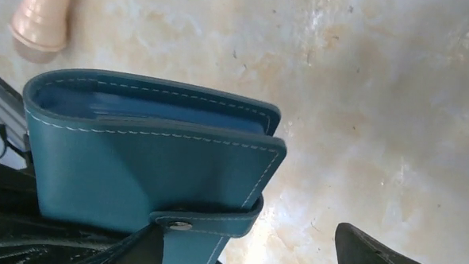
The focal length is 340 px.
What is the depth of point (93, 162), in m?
0.10
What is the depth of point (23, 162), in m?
0.57
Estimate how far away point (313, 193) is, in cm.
22.5
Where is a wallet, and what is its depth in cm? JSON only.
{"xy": [158, 151], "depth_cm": 10.4}
